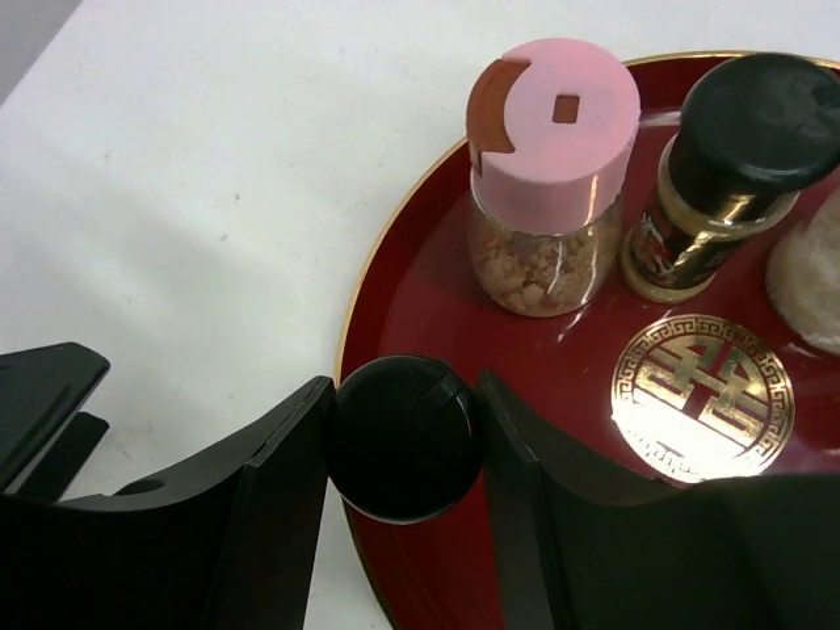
**Question:** Please compare the red tray at 421,302 and the small bottle at 553,108 and say which is nearer to the camera.
**Answer:** The small bottle.

**Question:** Measure the width of the small bottle at 553,108 from the image. [centimeters]
**Answer:** 4.3 centimeters.

